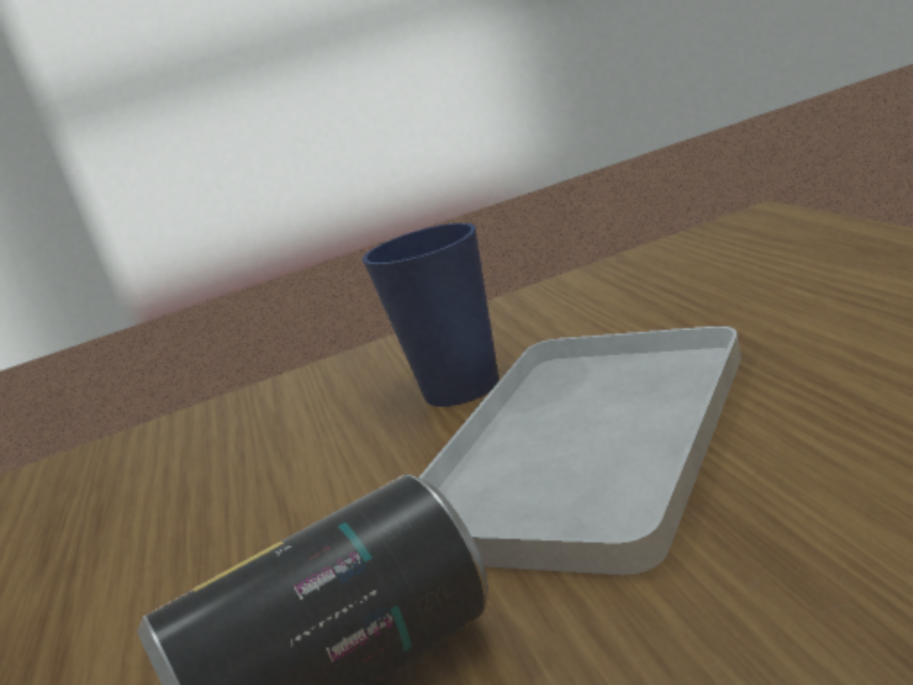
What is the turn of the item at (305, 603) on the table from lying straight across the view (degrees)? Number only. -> 32
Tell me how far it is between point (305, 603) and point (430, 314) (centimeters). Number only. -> 26
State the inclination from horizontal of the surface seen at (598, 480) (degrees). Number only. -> 0
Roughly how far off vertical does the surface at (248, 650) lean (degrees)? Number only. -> 38
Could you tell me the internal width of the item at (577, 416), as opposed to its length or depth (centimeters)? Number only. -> 13
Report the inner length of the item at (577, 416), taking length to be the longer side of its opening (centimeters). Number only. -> 22
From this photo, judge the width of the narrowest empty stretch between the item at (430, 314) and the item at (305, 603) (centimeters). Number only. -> 18
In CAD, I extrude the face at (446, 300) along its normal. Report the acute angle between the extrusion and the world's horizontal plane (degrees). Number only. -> 6
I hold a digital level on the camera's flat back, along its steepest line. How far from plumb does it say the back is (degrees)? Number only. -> 20
